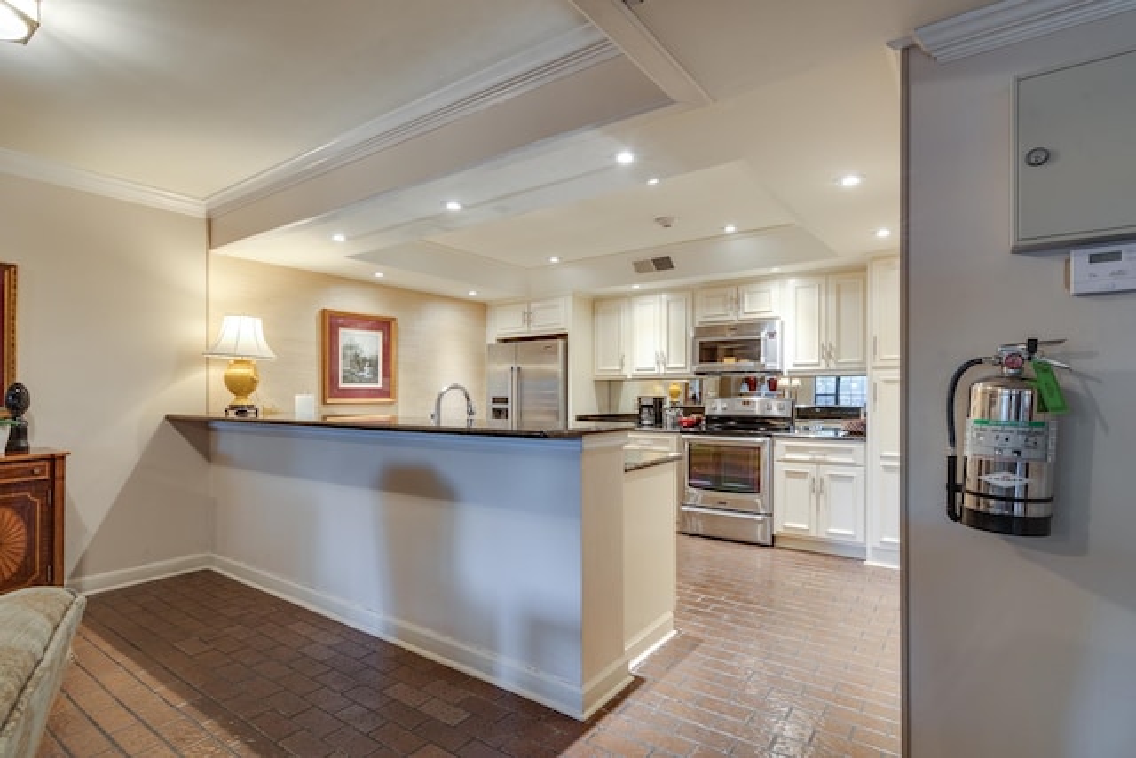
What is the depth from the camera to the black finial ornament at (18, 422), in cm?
295.5
